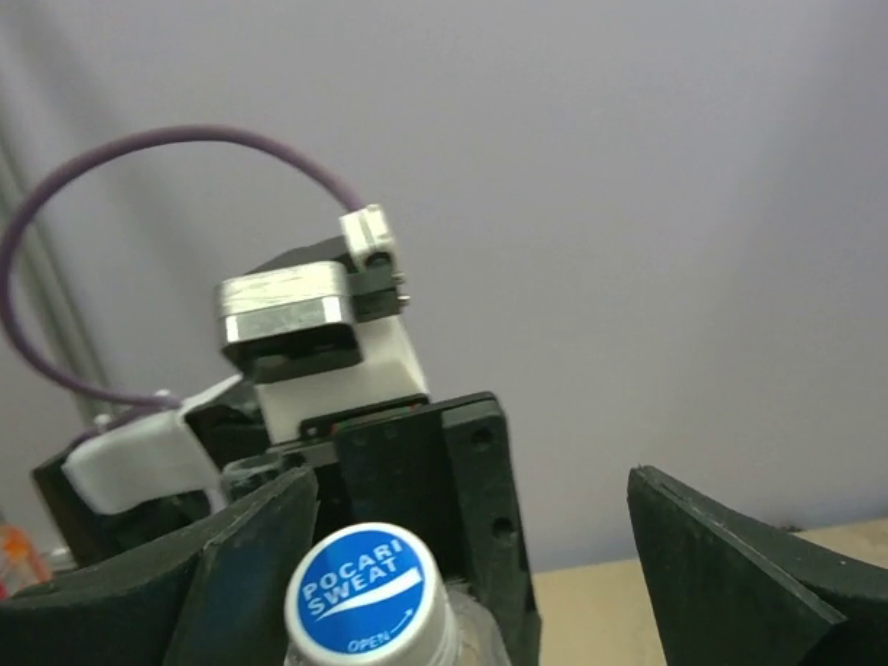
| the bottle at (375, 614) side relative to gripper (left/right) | left |
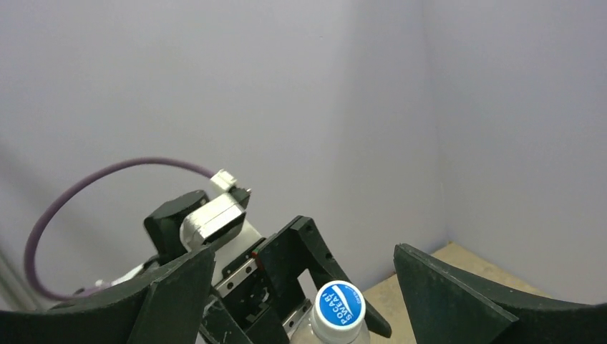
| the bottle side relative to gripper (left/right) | right |
